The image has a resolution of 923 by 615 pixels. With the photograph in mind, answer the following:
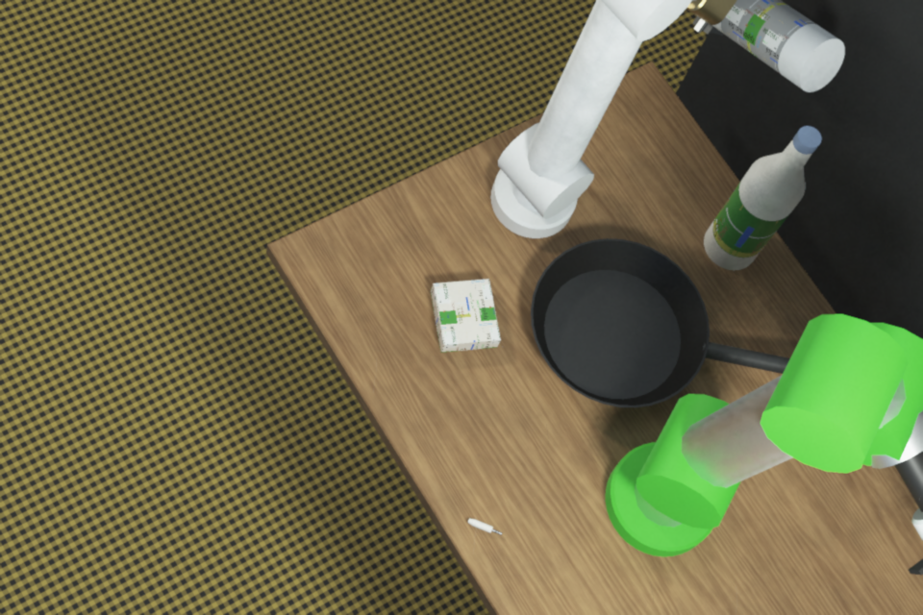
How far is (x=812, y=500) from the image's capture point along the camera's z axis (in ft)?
6.71

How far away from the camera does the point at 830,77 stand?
79.42 inches

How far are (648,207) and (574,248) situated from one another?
159 millimetres

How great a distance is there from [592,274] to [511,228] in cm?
12.5

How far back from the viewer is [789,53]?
1.98 meters

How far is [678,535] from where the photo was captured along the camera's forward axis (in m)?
1.96

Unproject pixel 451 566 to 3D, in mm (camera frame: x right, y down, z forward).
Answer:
(-18, 461, 2803)

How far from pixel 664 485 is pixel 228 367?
126.2 centimetres

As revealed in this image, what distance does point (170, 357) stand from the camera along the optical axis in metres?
2.87

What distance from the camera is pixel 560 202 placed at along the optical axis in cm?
205.7

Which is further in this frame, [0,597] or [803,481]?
[0,597]

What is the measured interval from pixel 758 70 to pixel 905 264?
353 mm

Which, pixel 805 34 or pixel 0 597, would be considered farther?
pixel 0 597

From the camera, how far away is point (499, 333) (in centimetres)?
203.8

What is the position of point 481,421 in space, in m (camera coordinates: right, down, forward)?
(0.025, 0.145, 2.013)

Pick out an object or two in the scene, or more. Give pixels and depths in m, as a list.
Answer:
- box [464,315]: 2.039 m

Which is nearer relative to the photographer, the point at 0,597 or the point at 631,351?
the point at 631,351

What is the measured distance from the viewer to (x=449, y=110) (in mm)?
3184
